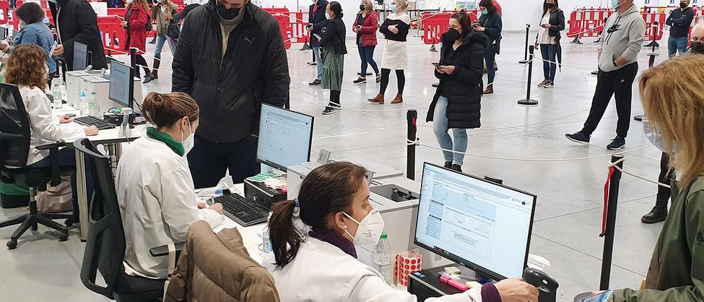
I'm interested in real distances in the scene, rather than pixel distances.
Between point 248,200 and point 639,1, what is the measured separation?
22.8 metres

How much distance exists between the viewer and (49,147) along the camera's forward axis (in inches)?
206

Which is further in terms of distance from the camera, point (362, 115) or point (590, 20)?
point (590, 20)

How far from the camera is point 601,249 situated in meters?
4.95

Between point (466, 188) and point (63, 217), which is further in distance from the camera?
point (63, 217)

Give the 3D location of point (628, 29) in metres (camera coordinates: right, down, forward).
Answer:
(2.64, -1.16, 7.41)

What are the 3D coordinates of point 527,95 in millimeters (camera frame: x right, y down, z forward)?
(2391, -752, 10539)

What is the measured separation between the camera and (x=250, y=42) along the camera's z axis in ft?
15.0

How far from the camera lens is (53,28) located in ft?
33.8

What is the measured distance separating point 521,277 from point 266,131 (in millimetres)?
2128

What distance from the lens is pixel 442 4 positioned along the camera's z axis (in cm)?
2107

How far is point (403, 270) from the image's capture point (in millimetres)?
2852

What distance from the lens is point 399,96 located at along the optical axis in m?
10.5

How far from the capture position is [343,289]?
192 centimetres

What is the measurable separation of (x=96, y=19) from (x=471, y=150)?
4035 mm

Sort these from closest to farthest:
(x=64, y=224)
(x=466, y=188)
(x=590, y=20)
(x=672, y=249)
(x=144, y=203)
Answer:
(x=672, y=249)
(x=466, y=188)
(x=144, y=203)
(x=64, y=224)
(x=590, y=20)

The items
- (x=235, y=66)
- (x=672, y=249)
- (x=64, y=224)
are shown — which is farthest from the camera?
(x=64, y=224)

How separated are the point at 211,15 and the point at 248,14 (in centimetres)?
22

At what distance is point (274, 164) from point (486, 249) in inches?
67.0

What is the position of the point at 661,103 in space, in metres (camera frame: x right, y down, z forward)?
(0.76, -0.12, 1.91)

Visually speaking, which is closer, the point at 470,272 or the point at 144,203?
the point at 470,272

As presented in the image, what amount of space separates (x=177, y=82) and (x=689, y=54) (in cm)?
338

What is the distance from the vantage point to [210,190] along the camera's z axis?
13.6ft
